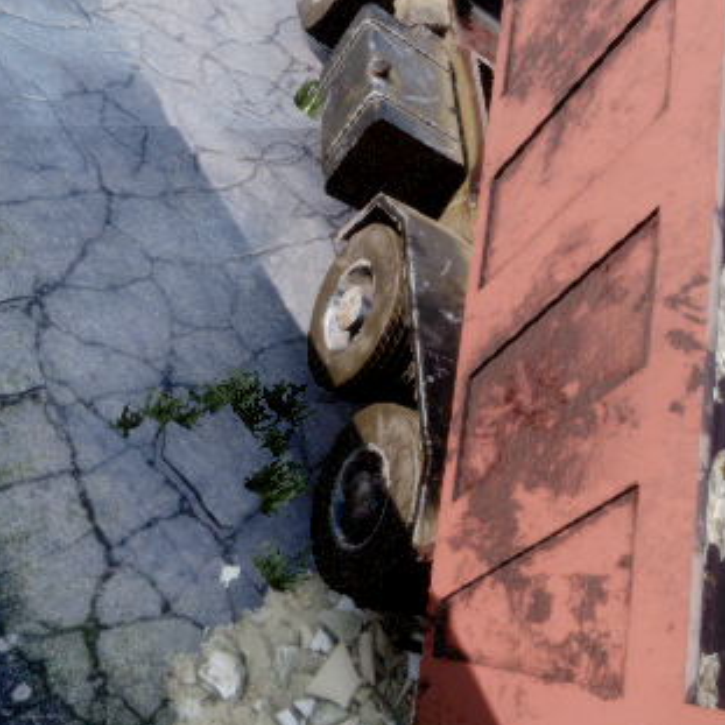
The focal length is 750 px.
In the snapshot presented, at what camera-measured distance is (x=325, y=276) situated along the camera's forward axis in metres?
6.56

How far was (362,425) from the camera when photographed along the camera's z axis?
501 centimetres

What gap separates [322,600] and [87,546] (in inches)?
60.8

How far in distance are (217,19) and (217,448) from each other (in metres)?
4.68

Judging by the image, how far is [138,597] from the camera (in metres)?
4.34

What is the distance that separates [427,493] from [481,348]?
891mm

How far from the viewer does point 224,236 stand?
636 cm

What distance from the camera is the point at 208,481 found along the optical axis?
195 inches

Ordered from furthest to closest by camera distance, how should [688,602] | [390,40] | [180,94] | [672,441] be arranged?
[180,94], [390,40], [672,441], [688,602]

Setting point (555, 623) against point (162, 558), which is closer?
point (555, 623)

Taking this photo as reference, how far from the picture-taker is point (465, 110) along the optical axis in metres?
6.43

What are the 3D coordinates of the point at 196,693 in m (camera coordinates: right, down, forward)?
(-0.95, 1.92, 4.14)

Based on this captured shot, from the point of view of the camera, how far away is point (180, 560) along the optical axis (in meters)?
4.61

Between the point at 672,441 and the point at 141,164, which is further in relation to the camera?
the point at 141,164

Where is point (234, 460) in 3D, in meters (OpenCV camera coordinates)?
(-0.87, 0.71, 5.19)

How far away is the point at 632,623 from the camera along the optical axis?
251 centimetres

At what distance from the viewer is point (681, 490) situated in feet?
8.31

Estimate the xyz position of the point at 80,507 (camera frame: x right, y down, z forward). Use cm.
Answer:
(-165, 88, 447)

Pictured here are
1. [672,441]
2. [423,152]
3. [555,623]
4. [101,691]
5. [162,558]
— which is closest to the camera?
[672,441]

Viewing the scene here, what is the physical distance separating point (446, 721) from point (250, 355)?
3369 mm

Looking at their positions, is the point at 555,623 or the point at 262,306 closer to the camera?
the point at 555,623

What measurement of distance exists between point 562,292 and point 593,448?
812mm

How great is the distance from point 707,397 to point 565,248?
3.73ft
